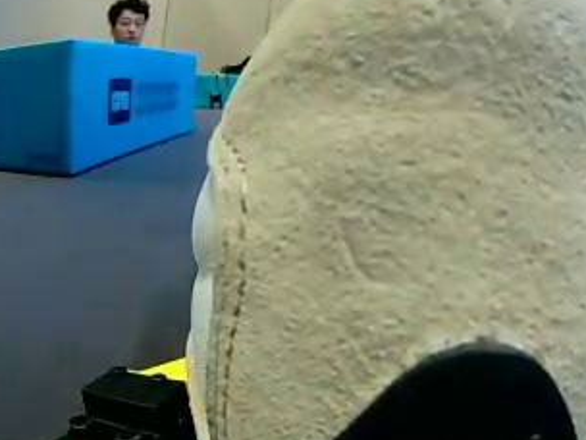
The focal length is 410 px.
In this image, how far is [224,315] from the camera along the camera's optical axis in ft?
0.17

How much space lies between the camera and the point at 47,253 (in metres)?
0.22

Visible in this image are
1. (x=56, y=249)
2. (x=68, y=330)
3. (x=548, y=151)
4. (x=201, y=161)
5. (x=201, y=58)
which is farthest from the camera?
(x=201, y=58)

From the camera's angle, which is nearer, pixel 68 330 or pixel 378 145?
pixel 378 145

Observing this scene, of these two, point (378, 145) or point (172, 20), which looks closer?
point (378, 145)

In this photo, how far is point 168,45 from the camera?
2614 mm

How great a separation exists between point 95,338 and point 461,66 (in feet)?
0.56

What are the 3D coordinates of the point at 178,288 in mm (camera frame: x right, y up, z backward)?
(-60, -35, -204)

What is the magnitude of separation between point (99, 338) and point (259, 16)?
2.54 m

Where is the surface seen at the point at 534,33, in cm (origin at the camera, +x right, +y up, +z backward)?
(2.9, 2.3, -4.0)

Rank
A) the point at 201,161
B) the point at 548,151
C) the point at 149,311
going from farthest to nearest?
the point at 201,161 → the point at 149,311 → the point at 548,151

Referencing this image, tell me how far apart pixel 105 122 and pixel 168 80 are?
0.18 m

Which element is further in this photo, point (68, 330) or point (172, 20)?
point (172, 20)

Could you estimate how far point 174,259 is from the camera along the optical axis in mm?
236

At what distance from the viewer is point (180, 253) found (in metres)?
0.24

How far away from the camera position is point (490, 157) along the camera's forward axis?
1.68 inches

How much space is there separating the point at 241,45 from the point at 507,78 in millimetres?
2642

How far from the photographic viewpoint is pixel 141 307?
0.601ft

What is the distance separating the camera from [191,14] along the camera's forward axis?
2.50 meters

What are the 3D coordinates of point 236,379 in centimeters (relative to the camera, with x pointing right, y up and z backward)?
(-0.8, -2.0, -5.0)

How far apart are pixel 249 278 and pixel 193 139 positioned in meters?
0.63

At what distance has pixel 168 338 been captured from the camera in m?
0.16
